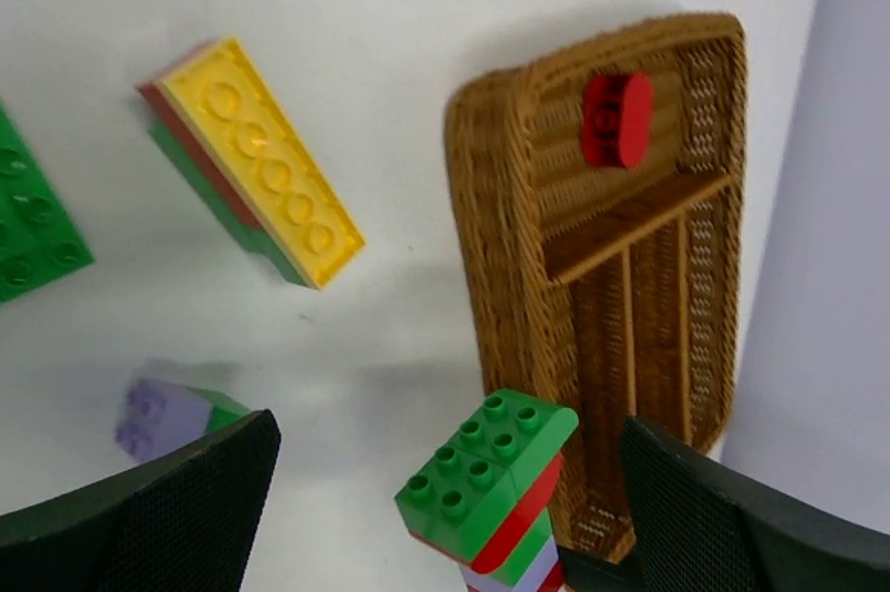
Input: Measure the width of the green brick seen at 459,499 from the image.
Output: Around 3.4 centimetres, I'd say.
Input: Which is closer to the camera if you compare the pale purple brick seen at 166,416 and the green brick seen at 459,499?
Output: Closer: the green brick
